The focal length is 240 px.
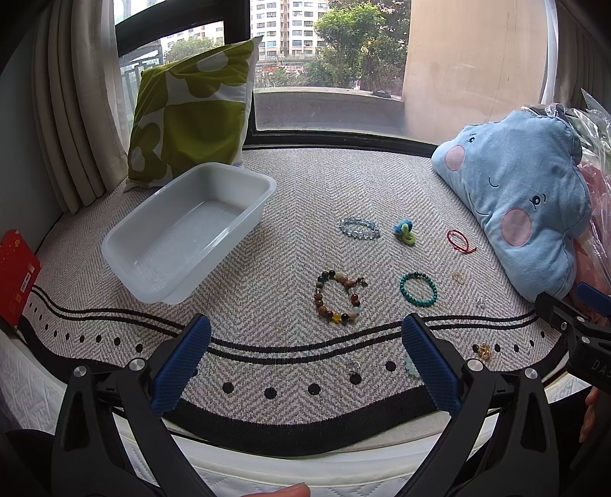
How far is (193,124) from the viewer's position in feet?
1.394

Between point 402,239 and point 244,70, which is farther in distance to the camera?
point 244,70

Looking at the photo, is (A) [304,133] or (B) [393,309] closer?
(B) [393,309]

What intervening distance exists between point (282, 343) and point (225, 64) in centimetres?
57.3

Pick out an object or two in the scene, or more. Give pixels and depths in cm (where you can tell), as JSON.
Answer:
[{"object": "white tub", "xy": [187, 233], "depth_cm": 39.2}, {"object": "mixed-bead bracelet", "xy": [340, 296]}, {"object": "cloud pillow", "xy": [519, 214]}, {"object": "herringbone mat", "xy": [306, 184], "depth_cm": 50.2}, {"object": "red cord", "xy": [458, 241]}, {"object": "turquoise bracelet", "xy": [418, 289]}]

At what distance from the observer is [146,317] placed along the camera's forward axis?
279 millimetres

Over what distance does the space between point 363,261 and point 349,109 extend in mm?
512

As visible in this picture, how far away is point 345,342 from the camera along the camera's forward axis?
271 mm

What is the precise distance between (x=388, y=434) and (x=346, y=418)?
5.5 centimetres

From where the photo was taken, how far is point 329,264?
1.160ft

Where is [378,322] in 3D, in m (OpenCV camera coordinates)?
(0.097, 0.096, 0.289)

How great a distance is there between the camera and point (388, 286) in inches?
12.85

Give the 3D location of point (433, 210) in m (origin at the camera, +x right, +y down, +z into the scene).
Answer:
(0.279, -0.083, 0.453)

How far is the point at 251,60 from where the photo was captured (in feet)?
1.384

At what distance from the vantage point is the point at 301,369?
248 mm

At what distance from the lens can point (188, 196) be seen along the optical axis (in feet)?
1.394

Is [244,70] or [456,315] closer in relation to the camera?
[456,315]

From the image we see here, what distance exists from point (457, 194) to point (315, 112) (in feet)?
1.522
